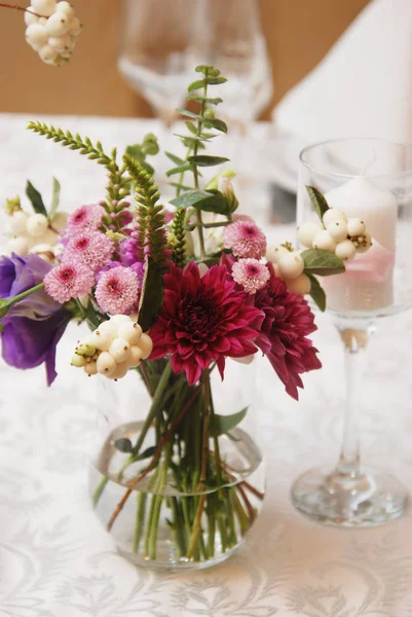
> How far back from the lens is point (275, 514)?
889 millimetres
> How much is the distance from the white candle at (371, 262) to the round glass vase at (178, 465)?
177 millimetres
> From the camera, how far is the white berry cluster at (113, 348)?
685 millimetres
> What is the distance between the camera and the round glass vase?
803 millimetres
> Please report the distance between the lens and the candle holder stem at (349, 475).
914 millimetres
